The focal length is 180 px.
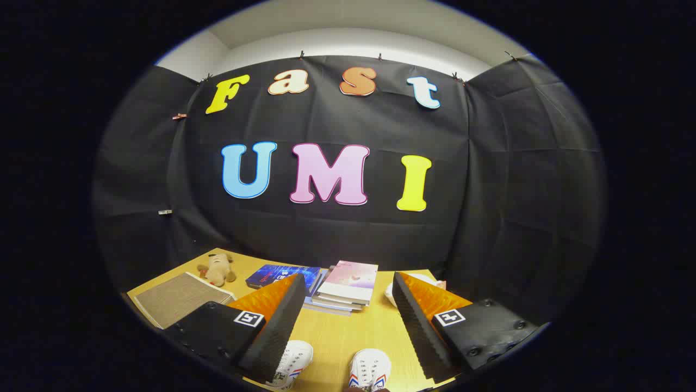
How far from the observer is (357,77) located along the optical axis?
765 millimetres

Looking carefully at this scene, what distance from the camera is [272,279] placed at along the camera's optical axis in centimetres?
54.7

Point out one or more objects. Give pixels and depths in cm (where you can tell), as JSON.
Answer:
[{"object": "light wooden table", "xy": [348, 332], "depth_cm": 36.4}, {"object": "flat brownish panel", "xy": [176, 299]}, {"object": "small tan plush toy", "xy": [218, 269], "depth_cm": 52.6}, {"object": "dark blue book", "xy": [277, 275]}]

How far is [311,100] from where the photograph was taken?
2.528ft

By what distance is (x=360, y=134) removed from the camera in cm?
80.8

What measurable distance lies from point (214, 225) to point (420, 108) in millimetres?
1433

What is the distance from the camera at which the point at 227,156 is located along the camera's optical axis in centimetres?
78.8

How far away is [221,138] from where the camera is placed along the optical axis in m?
0.774

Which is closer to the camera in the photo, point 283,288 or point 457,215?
point 283,288

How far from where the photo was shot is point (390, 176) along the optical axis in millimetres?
844

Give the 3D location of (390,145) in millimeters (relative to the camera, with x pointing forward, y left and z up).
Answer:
(828, -189, 326)

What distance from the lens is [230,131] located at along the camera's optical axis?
77.2 cm

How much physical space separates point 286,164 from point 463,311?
88.1cm

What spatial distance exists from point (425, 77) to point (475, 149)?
2.008 feet

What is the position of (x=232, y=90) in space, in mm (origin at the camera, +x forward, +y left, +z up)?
(731, 791, 857)

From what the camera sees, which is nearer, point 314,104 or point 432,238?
point 314,104

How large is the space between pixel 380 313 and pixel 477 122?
1.215 metres
